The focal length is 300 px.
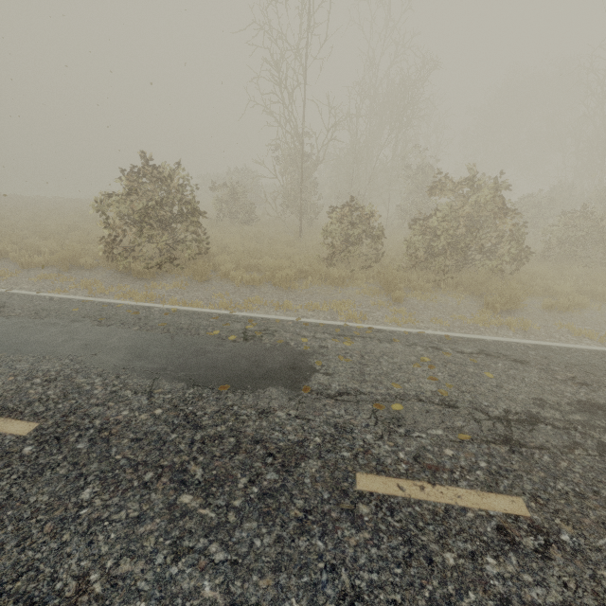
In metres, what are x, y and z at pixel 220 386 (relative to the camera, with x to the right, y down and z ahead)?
(-1.11, 1.12, 4.06)

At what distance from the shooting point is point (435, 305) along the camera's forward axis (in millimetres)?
7824

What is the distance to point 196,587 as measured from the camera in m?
2.11

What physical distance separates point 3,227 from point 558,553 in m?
19.0

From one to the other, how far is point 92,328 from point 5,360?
1261 mm

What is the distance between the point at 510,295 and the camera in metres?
7.50

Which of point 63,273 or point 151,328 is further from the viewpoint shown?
point 63,273

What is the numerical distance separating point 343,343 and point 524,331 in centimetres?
429

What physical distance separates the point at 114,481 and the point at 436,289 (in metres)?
8.78

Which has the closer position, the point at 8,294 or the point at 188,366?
the point at 188,366

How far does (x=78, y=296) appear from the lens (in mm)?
7043

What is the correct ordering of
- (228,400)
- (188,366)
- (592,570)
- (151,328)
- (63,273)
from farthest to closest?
(63,273) → (151,328) → (188,366) → (228,400) → (592,570)

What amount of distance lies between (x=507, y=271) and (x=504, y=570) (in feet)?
34.0

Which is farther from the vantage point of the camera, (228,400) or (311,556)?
(228,400)

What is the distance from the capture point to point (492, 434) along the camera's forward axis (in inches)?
138

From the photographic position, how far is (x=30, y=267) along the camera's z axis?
9.37 m

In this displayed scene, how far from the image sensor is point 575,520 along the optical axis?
2615 mm

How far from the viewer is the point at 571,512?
268 centimetres

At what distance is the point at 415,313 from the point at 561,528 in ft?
16.4

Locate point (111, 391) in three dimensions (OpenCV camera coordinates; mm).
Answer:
(-2476, 1143, 3912)

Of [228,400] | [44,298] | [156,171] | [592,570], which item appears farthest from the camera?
[156,171]

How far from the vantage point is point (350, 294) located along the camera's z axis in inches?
329

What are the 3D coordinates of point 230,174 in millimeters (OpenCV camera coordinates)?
(-6201, -10983, 25938)
